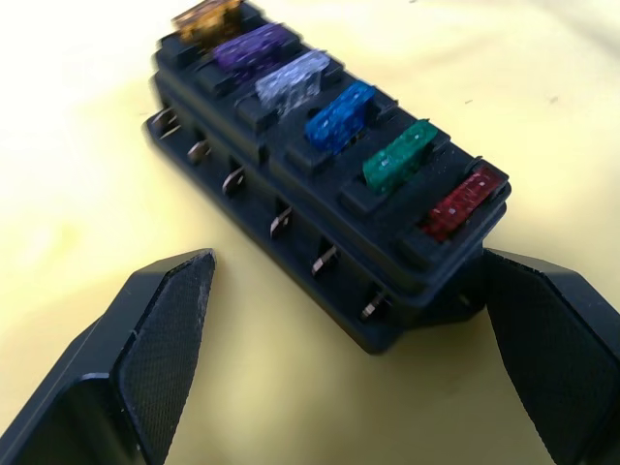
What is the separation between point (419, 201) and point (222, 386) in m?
0.063

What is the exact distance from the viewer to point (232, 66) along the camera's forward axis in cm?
9.8

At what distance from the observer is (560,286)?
2.78 inches

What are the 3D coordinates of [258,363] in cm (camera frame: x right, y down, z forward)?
(-1.3, 3.3, 9.4)

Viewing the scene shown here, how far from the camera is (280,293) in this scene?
10.3cm

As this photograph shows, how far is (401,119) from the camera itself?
0.308ft

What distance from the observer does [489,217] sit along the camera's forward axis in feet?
0.279

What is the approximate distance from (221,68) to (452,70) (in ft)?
0.326

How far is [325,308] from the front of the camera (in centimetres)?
9.3

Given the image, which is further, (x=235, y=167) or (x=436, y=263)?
(x=235, y=167)

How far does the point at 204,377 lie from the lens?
9.1 centimetres

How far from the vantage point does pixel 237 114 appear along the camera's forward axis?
0.095 m

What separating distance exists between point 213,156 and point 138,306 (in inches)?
2.12

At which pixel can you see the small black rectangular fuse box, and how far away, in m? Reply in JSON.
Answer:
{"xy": [320, 183], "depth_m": 0.085}

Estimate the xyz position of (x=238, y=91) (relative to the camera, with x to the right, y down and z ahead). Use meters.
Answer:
(-0.019, -0.036, 0.100)

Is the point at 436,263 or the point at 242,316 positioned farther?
the point at 242,316

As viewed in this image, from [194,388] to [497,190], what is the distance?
0.275 ft
